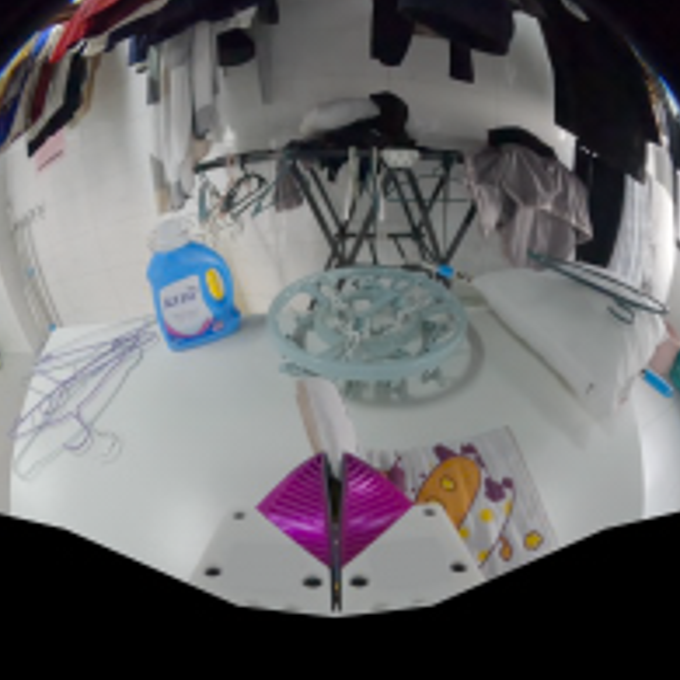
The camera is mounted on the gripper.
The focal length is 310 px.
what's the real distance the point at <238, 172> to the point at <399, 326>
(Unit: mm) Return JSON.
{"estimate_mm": 815}
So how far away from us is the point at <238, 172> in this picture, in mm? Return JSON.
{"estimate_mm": 899}
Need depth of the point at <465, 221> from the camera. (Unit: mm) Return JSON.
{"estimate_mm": 1038}
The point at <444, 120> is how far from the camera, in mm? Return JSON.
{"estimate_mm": 1166}
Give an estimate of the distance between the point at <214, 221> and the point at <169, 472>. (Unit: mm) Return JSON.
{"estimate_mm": 801}
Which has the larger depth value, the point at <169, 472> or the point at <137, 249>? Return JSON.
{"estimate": "point at <137, 249>"}
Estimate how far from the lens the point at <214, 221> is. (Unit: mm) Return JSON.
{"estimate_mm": 866}
